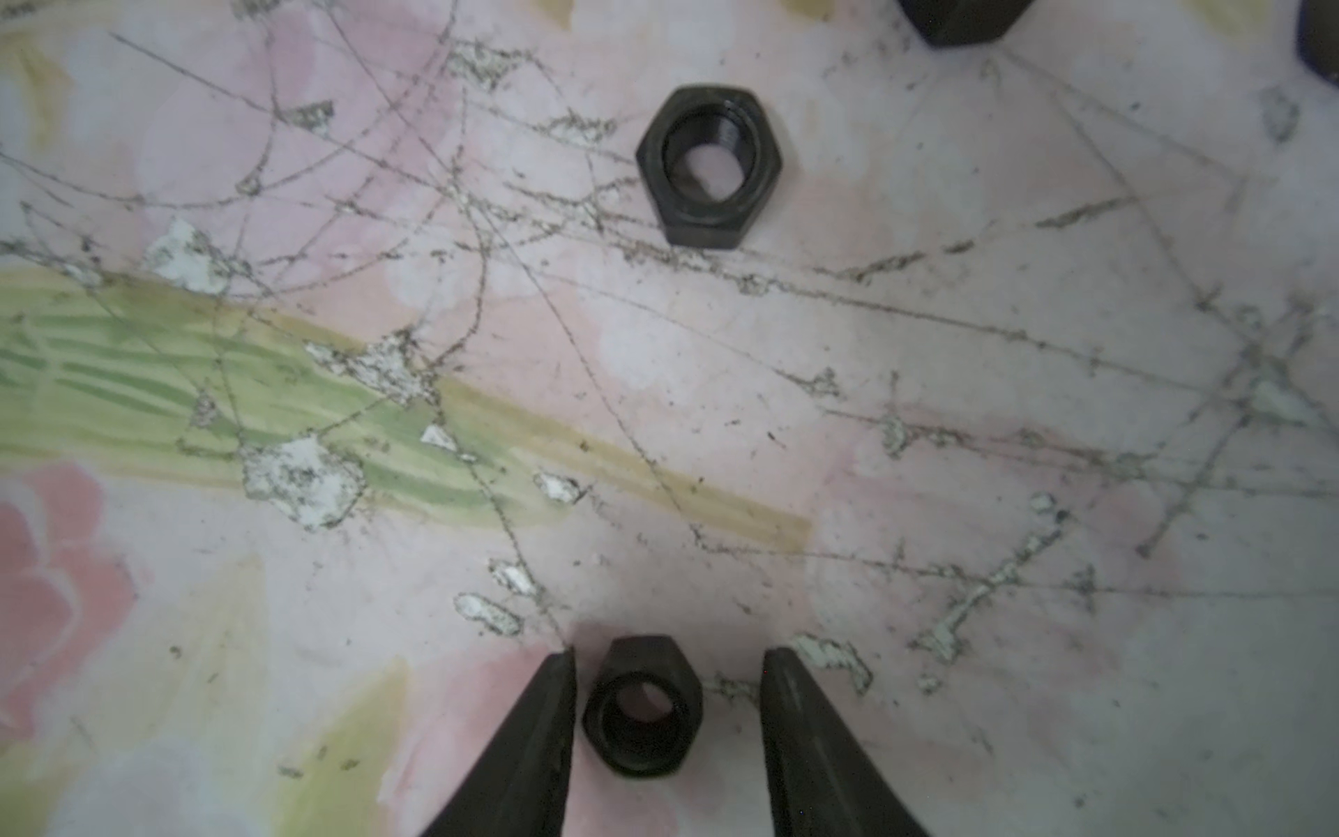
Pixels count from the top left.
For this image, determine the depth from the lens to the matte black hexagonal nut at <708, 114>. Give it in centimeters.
roughly 8.3 centimeters
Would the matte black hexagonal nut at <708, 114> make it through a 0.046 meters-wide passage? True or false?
true
